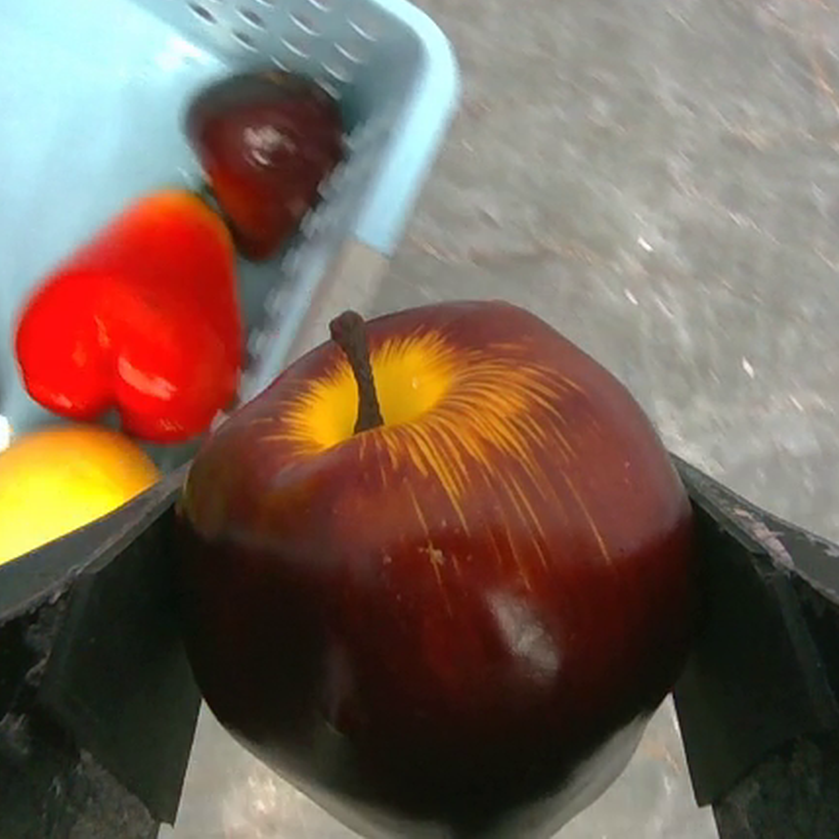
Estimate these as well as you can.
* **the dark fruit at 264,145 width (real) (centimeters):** 4.6
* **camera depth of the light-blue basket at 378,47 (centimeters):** 22.2
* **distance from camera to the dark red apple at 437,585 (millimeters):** 80
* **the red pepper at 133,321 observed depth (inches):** 8.1
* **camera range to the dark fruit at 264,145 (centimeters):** 23.2
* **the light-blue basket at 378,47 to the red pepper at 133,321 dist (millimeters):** 105
